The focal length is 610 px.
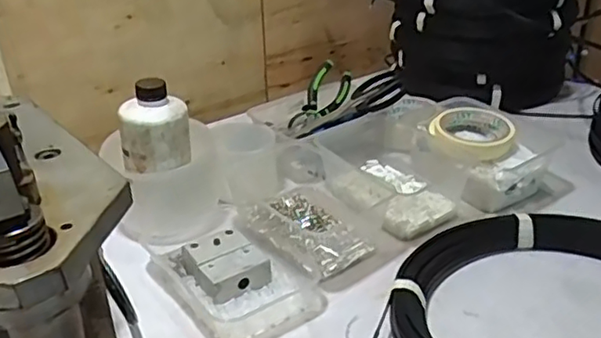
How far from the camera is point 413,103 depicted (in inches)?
35.62

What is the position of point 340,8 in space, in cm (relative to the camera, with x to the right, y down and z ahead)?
(7.6, -30.7, 117.0)

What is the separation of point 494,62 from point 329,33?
370 millimetres

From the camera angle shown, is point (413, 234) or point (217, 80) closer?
point (413, 234)

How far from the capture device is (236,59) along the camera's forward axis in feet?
3.53

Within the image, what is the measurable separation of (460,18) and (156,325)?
1.944ft

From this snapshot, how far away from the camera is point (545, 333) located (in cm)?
53.4

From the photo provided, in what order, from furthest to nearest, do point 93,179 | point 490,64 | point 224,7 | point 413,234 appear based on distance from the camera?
point 224,7 → point 490,64 → point 413,234 → point 93,179

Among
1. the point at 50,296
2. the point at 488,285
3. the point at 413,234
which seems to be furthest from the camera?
the point at 413,234

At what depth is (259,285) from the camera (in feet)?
1.96

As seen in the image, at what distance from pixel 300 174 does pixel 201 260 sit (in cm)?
21.6

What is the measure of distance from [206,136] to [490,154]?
32.5 cm

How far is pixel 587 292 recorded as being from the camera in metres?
0.58

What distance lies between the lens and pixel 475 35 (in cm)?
87.5

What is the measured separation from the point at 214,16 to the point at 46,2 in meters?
0.27

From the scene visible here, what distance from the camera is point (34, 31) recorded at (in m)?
0.84

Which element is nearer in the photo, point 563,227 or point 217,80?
point 563,227

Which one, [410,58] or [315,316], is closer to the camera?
[315,316]

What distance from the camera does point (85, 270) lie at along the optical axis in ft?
0.99

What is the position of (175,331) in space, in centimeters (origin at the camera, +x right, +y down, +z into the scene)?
(-11.3, 14.7, 55.5)

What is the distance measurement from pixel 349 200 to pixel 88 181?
0.41 metres

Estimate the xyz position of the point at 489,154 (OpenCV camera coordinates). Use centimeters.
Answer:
(21.7, -1.7, 70.5)

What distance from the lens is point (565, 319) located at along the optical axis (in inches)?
21.57
